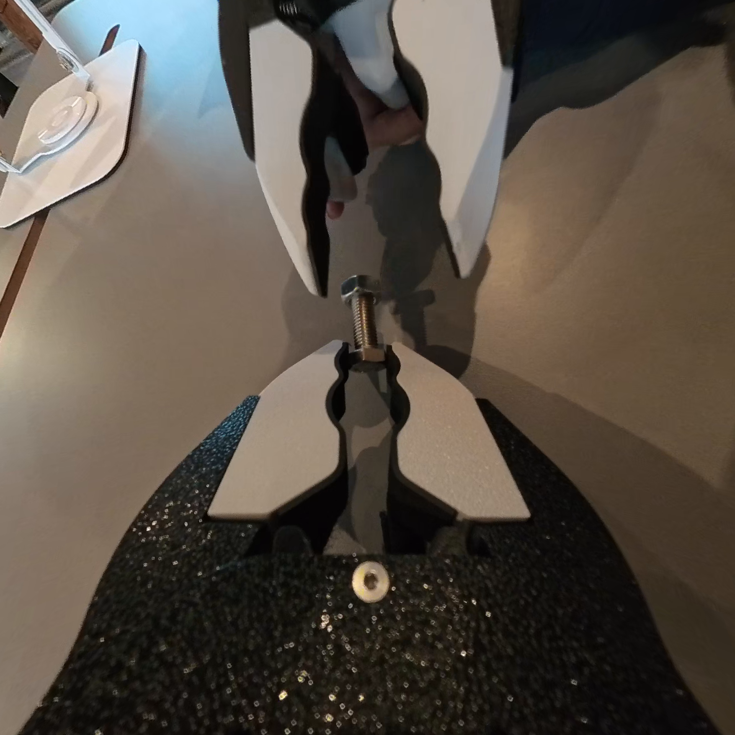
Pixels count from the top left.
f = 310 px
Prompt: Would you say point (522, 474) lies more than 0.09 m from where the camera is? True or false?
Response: False

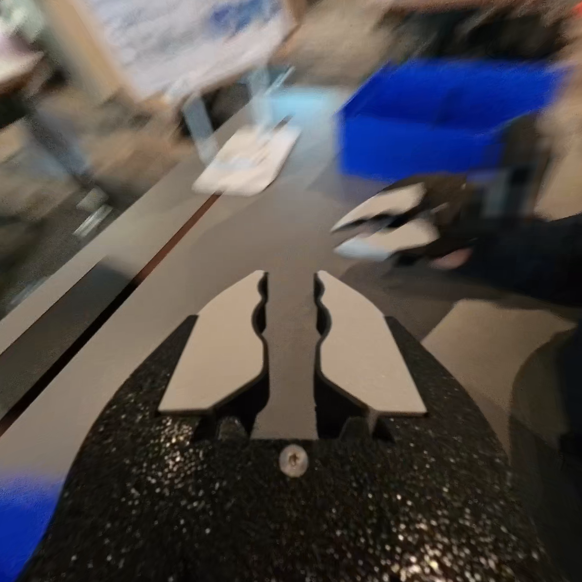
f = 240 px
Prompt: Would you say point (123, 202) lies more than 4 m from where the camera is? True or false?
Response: False

